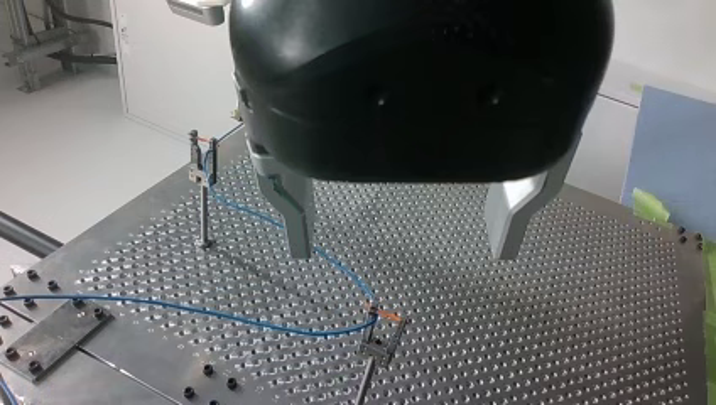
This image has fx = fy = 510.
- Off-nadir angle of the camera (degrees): 53°
